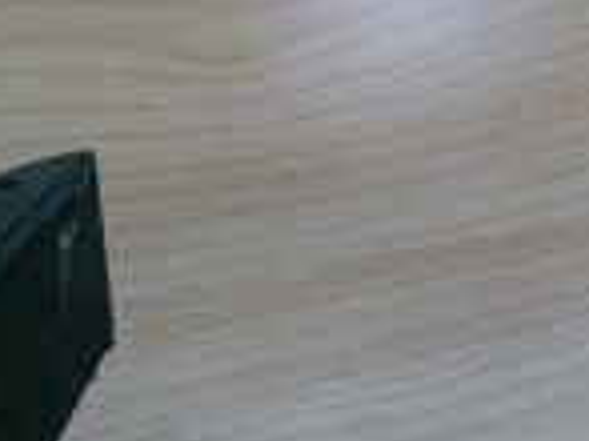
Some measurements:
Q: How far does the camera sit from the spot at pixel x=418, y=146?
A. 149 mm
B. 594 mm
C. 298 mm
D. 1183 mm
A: A. 149 mm
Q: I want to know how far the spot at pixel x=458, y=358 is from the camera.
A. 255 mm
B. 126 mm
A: B. 126 mm
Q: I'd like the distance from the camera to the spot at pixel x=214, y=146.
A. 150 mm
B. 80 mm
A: A. 150 mm
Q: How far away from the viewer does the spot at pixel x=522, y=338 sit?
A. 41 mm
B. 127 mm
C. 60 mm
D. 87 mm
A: B. 127 mm
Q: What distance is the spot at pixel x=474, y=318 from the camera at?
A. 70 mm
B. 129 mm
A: B. 129 mm
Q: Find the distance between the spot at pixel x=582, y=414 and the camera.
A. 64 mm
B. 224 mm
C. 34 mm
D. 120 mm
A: D. 120 mm
